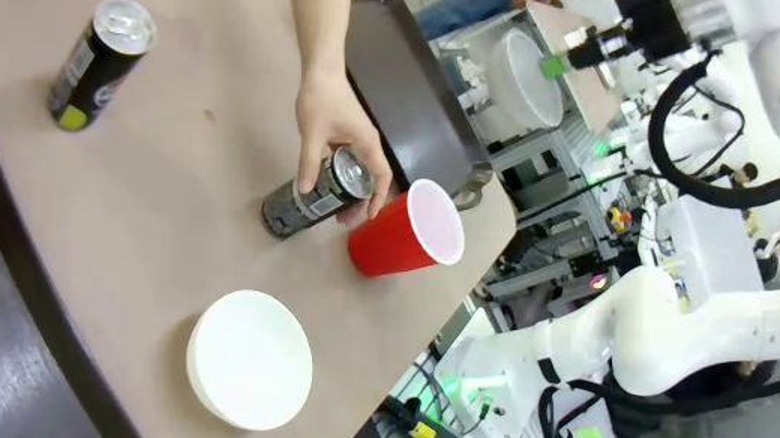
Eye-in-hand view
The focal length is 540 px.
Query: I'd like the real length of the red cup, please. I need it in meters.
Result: About 0.126 meters.
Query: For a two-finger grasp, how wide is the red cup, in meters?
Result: About 0.079 meters.
